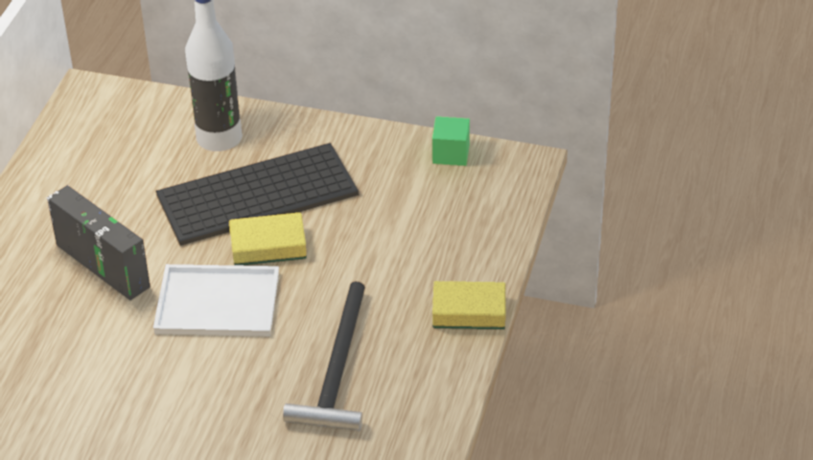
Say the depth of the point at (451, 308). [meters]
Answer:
2.82
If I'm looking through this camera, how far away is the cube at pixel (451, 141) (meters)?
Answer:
3.07
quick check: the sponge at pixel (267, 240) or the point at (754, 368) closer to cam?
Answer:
sponge at pixel (267, 240)
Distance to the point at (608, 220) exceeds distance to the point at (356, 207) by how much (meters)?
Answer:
1.02
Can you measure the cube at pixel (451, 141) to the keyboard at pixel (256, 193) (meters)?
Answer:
0.32
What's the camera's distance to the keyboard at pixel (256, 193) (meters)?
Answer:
3.04
